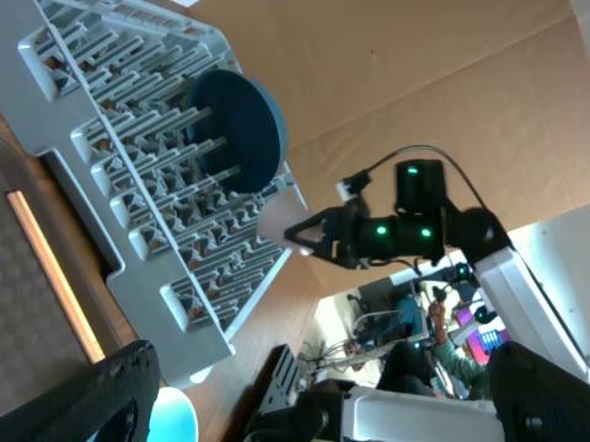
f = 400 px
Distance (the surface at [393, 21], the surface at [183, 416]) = 87 centimeters
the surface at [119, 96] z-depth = 57 centimeters
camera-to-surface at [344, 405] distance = 52 centimeters
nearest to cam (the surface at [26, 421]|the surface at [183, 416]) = The surface at [26, 421]
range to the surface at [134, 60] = 60 centimeters
